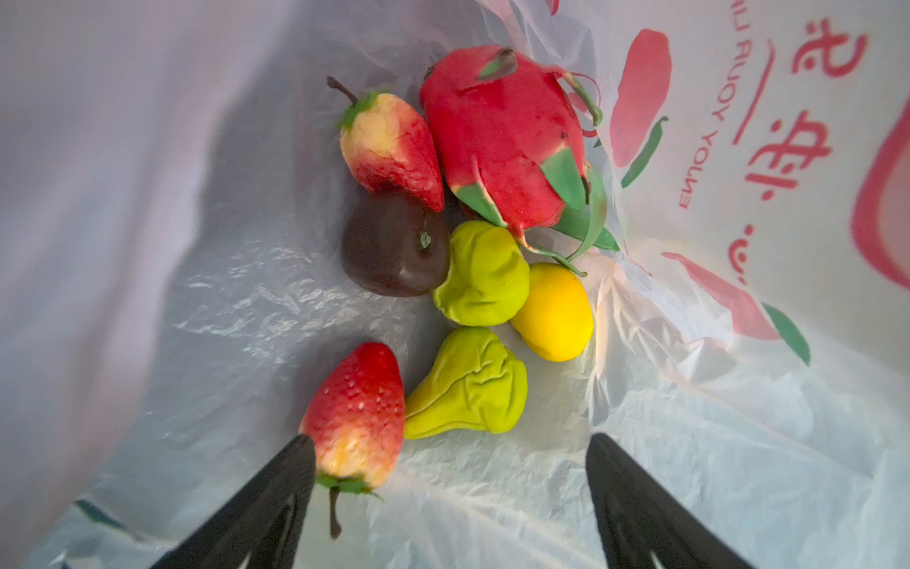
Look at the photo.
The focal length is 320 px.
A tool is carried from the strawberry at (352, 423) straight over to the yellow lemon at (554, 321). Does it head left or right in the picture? right
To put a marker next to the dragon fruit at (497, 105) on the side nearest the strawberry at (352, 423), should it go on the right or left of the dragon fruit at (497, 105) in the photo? left
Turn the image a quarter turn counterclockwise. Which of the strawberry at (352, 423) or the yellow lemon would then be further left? the yellow lemon
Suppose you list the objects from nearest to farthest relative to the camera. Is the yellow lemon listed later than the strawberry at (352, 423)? yes
